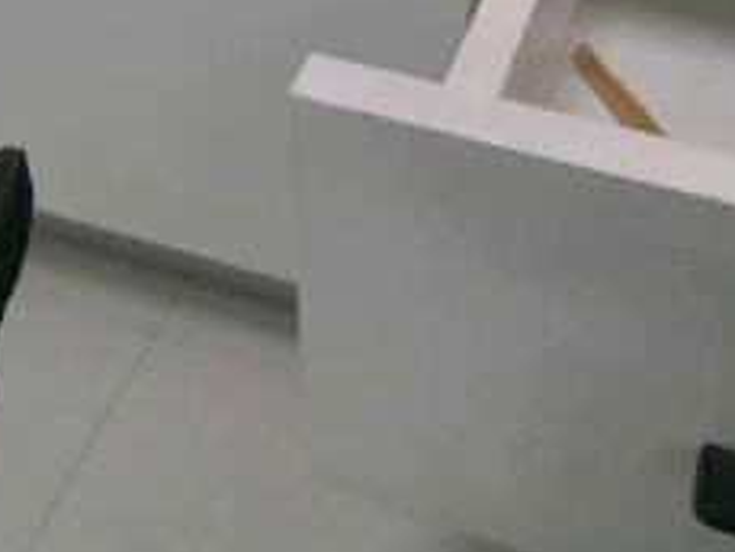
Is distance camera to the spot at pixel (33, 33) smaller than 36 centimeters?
nope

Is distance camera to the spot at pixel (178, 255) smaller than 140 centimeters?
yep

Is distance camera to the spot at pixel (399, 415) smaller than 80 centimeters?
yep

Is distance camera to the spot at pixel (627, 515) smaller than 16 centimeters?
nope

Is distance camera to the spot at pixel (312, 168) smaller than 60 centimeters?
yep

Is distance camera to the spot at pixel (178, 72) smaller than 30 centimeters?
nope

